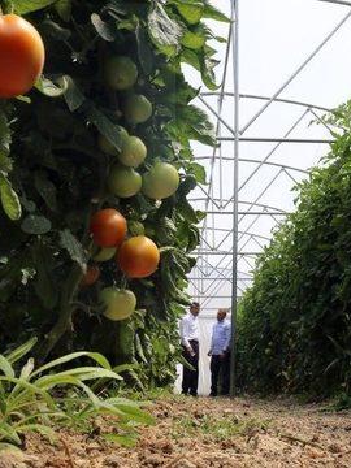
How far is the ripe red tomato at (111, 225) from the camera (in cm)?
193.2
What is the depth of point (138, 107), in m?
1.992
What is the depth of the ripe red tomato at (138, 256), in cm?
200.6
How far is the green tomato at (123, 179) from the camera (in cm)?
196.0
